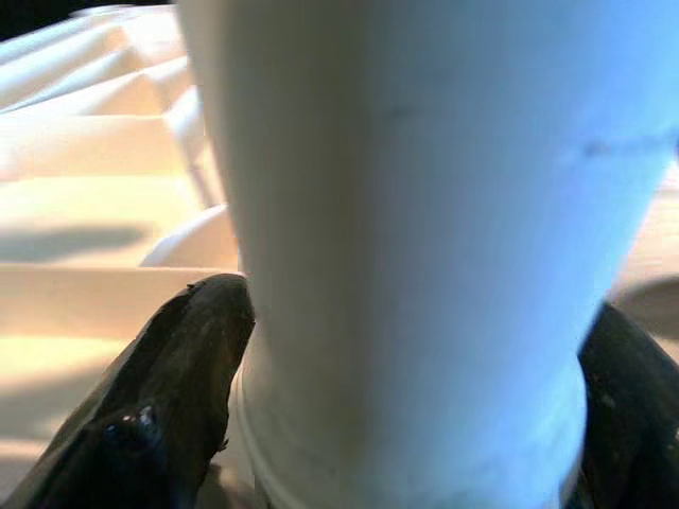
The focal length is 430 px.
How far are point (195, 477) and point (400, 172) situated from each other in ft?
0.185

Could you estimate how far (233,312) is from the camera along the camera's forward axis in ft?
0.253

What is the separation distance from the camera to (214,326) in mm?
71

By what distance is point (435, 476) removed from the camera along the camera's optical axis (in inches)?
2.16

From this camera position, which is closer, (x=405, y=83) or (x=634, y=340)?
(x=405, y=83)

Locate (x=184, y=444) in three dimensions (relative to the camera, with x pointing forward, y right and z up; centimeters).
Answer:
(6.3, -2.3, -2.9)

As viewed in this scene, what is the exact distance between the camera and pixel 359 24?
0.128ft

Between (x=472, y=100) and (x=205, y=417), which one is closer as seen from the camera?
(x=472, y=100)

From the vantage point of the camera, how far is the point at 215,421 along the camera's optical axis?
0.235 ft

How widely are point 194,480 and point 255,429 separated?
0.012 meters

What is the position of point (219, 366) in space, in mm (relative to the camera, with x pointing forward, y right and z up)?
(73, -20, -20)

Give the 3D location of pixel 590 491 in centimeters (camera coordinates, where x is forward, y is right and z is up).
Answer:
(6.4, 3.8, -3.6)

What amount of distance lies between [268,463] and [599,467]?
1.93 inches

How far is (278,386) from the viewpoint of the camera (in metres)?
0.061

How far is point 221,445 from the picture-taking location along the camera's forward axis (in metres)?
0.075

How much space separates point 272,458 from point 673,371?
59 mm

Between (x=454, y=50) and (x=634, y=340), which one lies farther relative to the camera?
(x=634, y=340)

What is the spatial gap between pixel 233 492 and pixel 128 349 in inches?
1.49

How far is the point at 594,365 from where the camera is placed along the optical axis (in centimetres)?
6.6

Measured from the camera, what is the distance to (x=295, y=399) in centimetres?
5.9

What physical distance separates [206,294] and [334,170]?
42mm
